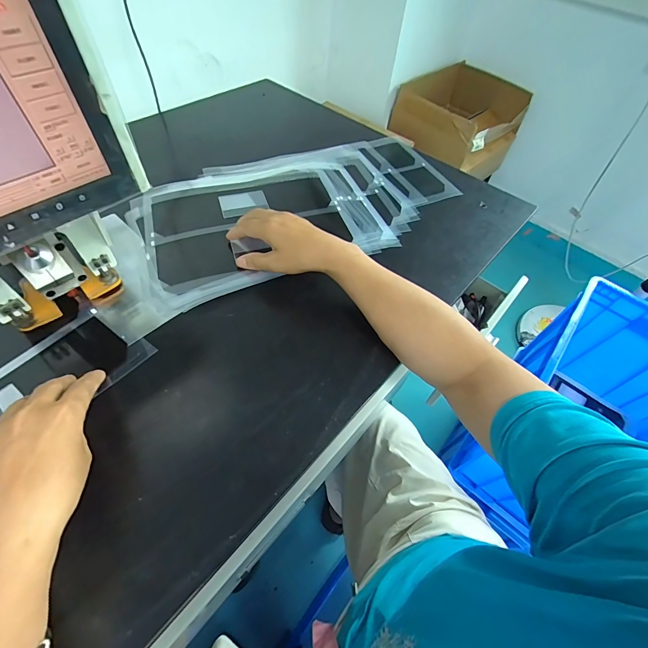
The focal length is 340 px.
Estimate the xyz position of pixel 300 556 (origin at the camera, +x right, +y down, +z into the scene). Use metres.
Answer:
(-0.065, 0.634, 0.933)

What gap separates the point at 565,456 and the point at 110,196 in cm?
42.0

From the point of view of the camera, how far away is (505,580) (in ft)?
0.841

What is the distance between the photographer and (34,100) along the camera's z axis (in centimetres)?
22.5

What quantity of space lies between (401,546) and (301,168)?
0.605 m

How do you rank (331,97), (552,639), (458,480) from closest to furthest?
(552,639) → (458,480) → (331,97)

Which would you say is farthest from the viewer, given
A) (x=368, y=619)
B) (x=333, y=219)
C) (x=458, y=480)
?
(x=458, y=480)

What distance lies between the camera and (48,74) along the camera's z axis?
22.2 centimetres

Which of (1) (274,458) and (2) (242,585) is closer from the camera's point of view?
(1) (274,458)

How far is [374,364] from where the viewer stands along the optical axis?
0.384 meters

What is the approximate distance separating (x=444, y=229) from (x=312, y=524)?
86.2 centimetres

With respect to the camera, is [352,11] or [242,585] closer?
[242,585]

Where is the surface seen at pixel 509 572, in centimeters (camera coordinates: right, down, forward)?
(14.0, 18.8, 25.9)

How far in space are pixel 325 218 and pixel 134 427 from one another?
1.232ft

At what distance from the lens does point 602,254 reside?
5.955 feet

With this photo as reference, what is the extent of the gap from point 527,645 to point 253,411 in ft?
0.864

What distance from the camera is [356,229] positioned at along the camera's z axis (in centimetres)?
49.2

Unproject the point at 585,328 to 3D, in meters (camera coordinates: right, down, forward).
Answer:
(0.699, 0.013, 0.918)

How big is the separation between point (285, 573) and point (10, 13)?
3.635 feet

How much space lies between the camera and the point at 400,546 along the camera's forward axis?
0.495 meters

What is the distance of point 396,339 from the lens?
14.47 inches

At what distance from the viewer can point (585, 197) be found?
65.29 inches

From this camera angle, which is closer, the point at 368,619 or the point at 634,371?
the point at 368,619
